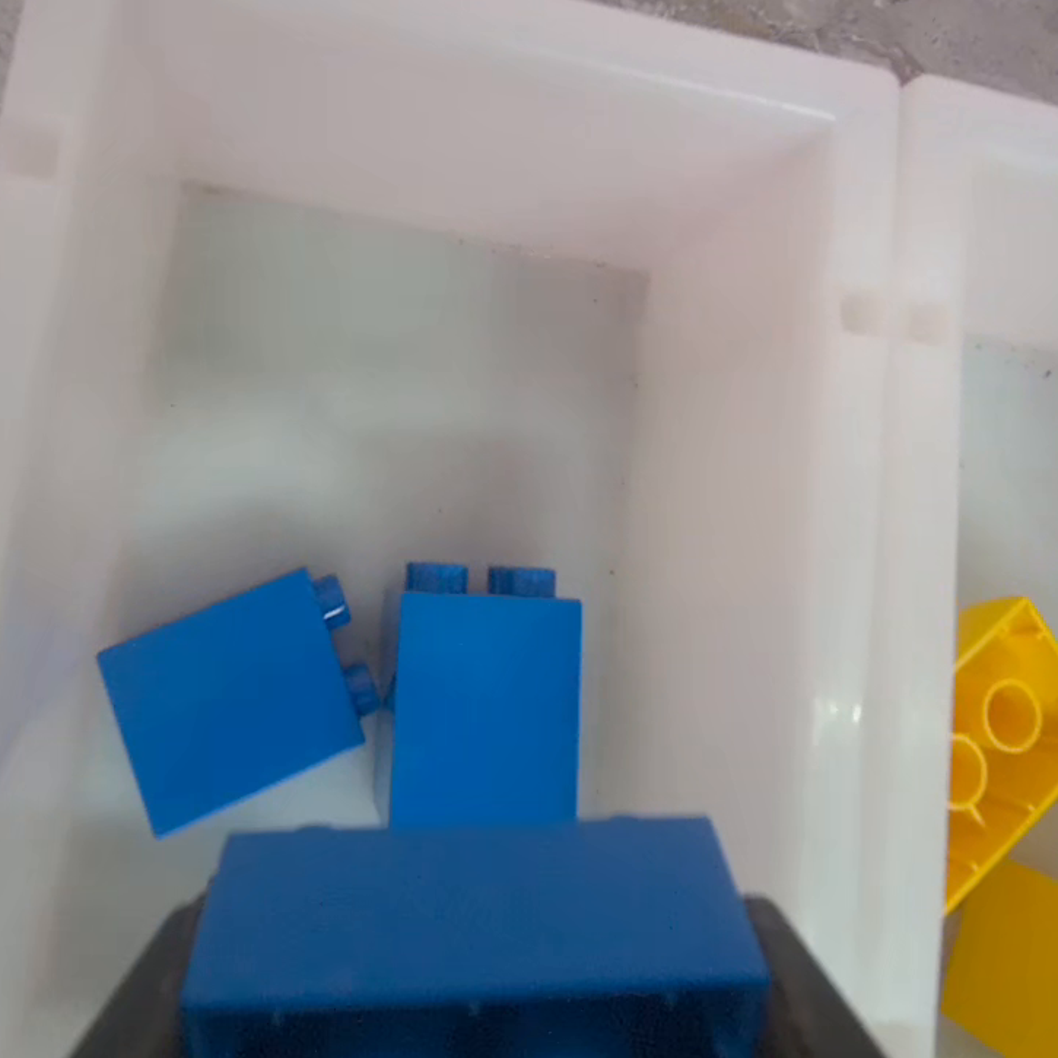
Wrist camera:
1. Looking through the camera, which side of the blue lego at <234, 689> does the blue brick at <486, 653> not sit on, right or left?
left
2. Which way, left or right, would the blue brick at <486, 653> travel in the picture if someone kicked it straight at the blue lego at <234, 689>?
left
